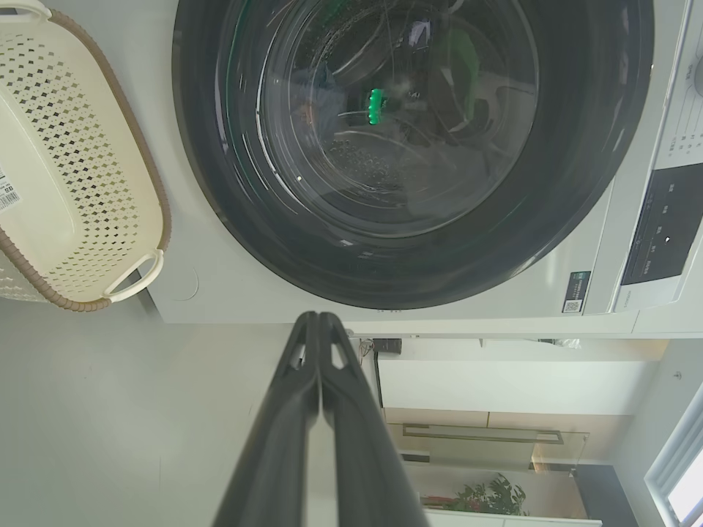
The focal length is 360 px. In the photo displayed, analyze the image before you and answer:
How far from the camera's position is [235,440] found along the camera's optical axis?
34.37 inches

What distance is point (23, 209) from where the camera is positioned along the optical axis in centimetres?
37.8

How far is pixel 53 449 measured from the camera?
0.407m

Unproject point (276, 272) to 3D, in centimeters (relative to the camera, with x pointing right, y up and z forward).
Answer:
(-9.5, -1.3, 44.8)

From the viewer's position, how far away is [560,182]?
1.177 feet

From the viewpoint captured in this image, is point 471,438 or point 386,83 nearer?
point 386,83

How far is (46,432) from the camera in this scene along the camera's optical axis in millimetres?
400

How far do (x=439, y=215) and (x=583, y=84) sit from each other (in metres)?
0.176

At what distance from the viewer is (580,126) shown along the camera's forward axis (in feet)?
1.097

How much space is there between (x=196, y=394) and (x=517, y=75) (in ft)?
2.489

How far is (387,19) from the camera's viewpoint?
1.192 feet

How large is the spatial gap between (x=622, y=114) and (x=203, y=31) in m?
0.385

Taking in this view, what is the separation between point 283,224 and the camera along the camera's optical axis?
1.398 feet

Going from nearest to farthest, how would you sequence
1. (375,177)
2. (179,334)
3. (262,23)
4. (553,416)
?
(262,23) < (375,177) < (179,334) < (553,416)

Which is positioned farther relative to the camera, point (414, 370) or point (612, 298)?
point (414, 370)

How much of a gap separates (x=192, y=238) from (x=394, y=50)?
13.67 inches

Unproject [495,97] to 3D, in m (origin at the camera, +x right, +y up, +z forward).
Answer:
(0.148, 0.171, 0.380)

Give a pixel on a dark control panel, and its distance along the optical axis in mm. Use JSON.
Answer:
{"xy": [669, 220], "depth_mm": 391}
